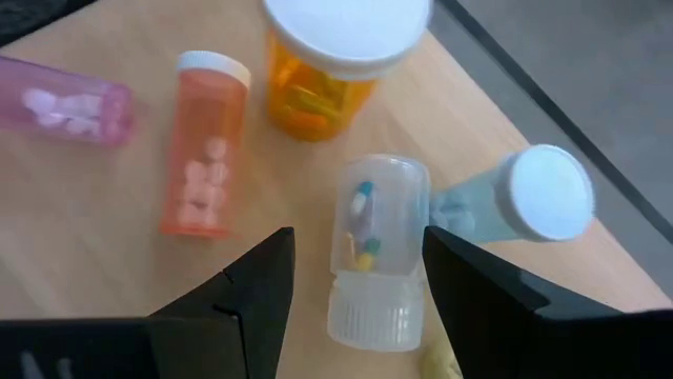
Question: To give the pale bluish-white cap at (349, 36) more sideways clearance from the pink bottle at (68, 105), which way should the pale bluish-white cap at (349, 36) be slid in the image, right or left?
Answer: right

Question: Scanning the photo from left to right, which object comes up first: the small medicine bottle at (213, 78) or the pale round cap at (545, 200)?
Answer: the small medicine bottle

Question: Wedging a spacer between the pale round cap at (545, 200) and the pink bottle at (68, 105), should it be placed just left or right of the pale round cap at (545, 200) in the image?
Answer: left

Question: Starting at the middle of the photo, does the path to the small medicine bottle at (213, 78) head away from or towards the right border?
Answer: away from

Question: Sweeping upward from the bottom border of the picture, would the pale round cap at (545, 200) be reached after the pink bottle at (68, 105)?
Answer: no

